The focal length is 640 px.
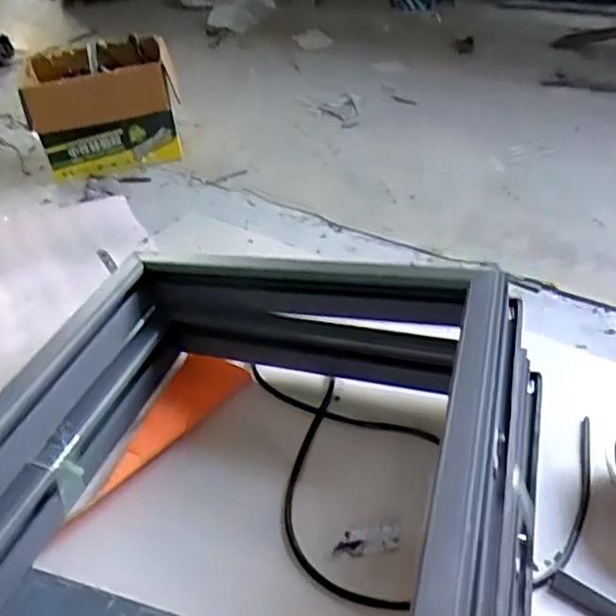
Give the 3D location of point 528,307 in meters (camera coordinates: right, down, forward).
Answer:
(0.366, -0.001, 1.063)

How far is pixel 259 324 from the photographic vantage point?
2.987 ft

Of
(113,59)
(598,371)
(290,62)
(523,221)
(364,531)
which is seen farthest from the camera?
(290,62)

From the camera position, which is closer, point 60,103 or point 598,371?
point 598,371

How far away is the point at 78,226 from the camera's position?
1.328 m

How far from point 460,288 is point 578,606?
375 mm

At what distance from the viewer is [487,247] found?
1241 mm

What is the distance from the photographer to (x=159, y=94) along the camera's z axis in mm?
1473

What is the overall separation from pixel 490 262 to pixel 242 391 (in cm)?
55.3

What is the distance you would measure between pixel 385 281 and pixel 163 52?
0.984m

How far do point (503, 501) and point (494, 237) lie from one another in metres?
0.748

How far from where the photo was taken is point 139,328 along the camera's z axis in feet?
2.885

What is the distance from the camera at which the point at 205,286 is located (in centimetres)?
91.6

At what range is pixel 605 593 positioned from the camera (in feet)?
2.228

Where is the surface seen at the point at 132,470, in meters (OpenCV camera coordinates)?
(-0.227, 0.210, 0.828)

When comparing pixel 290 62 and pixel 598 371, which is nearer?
pixel 598 371

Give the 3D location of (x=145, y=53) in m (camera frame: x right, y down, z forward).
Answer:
(-0.407, -0.636, 1.600)

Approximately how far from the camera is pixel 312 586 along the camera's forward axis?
0.723m

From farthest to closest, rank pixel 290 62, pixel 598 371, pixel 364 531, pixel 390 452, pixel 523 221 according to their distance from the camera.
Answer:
pixel 290 62, pixel 523 221, pixel 598 371, pixel 390 452, pixel 364 531

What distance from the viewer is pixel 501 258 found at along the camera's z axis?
3.956 ft

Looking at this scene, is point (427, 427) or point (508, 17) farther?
point (508, 17)

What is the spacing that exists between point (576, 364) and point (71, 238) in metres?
0.961

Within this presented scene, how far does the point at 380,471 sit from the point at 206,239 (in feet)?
2.252
